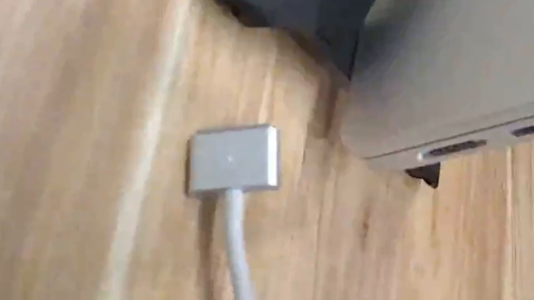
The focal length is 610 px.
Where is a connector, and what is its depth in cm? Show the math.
Pixel: (236, 158)
Edges: (189, 164), (278, 156)
Span in the image = sqrt((278 - 189)^2 + (164 - 156)^2) = 89 px
Physical span: about 1.9 cm
Depth = focal length * physical span / span in the image = 610 * 1.9 / 89 = 13.0 cm
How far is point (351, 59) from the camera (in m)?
0.156
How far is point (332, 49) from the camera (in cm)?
14.9
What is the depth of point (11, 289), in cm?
9.2
